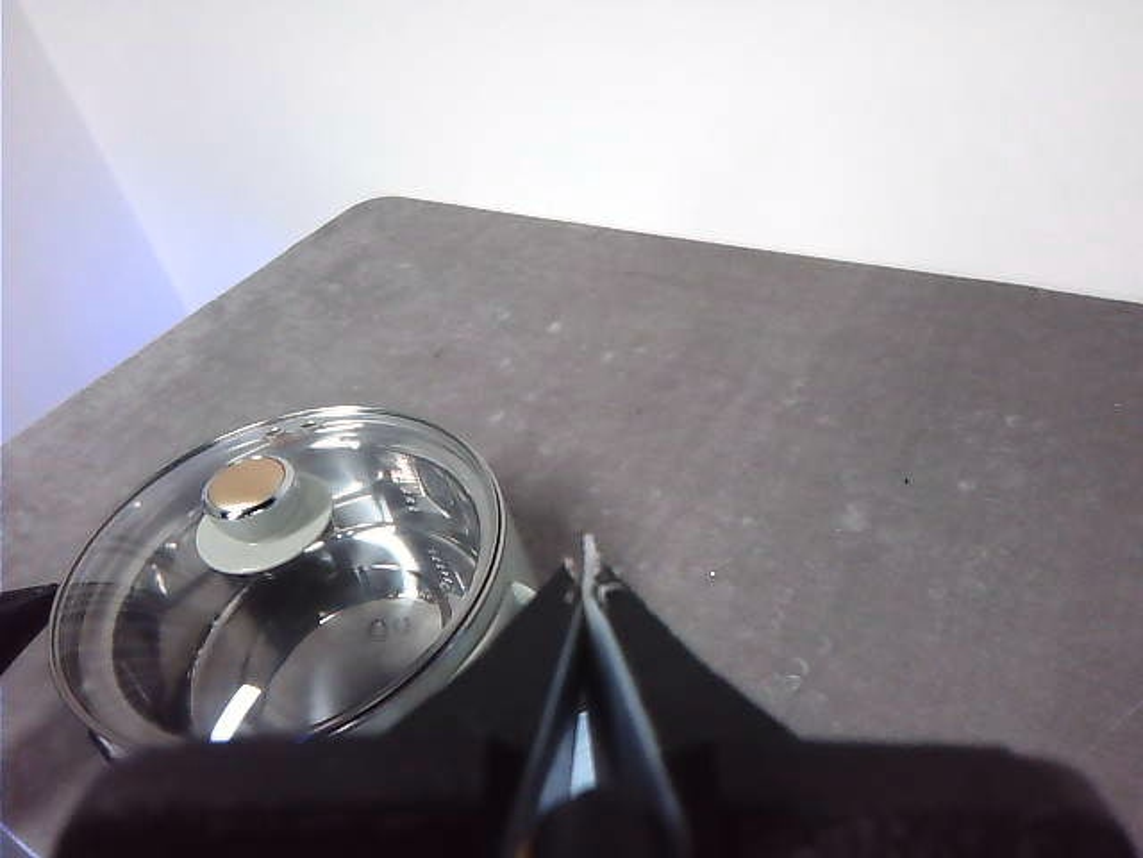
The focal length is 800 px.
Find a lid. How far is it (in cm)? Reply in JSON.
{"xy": [283, 639], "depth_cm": 55.0}
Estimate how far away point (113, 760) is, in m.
0.39
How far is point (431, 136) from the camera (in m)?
1.01
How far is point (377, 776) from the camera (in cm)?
5.4
